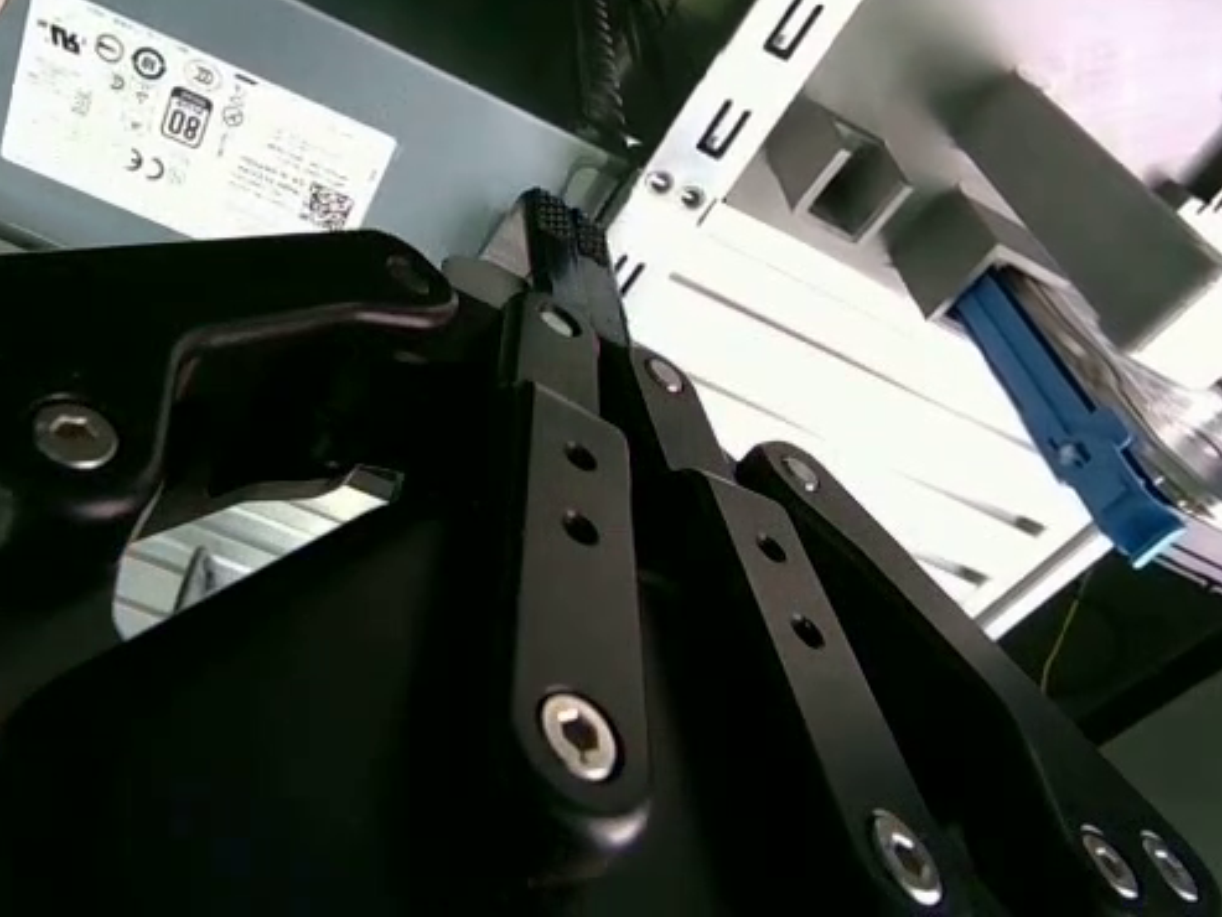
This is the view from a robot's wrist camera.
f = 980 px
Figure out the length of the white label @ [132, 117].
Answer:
0.077 m
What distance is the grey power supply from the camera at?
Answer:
0.194 m
